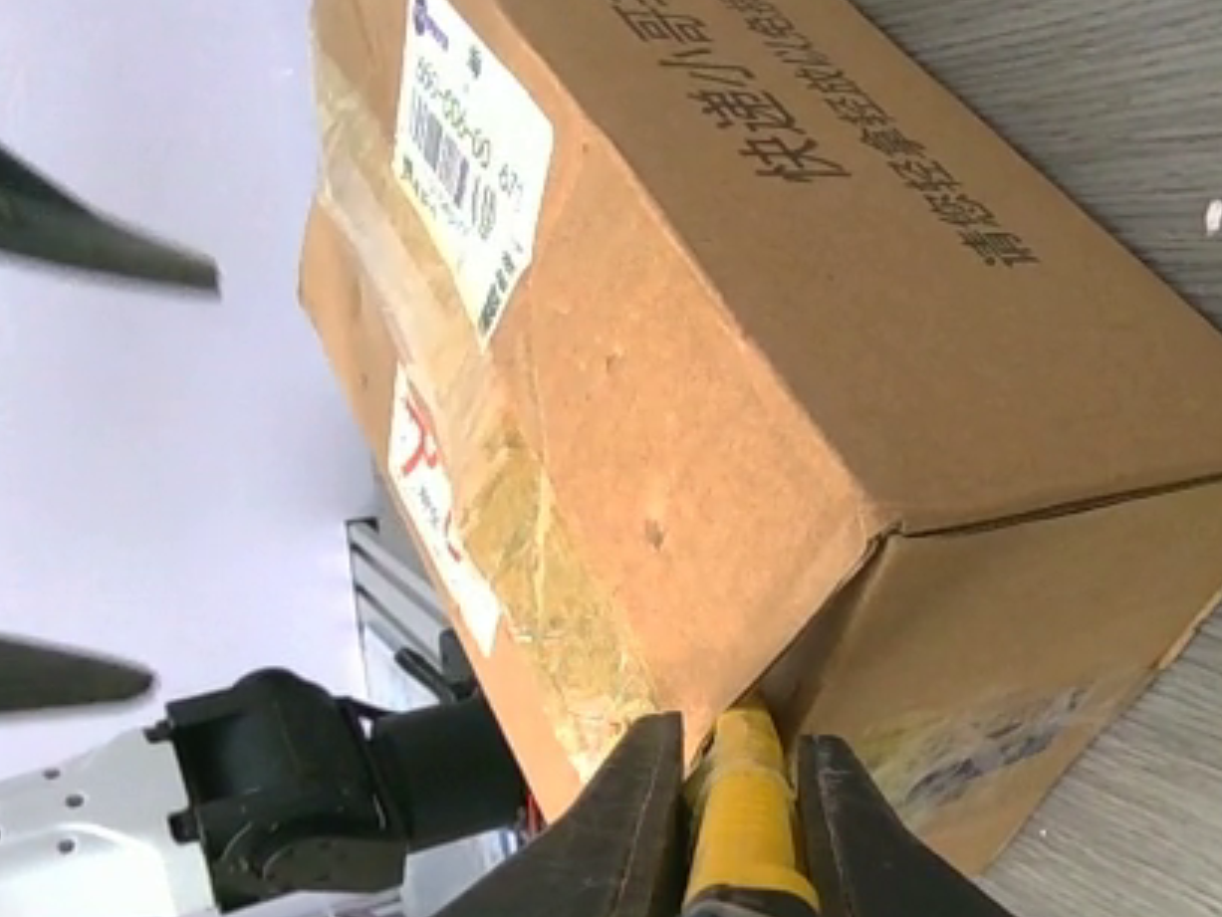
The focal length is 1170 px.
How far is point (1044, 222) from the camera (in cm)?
20.5
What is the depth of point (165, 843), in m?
0.43
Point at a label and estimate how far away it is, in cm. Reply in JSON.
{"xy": [416, 467], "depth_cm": 29.4}
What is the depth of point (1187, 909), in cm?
23.2
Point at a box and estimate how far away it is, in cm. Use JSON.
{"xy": [742, 368], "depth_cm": 15.1}
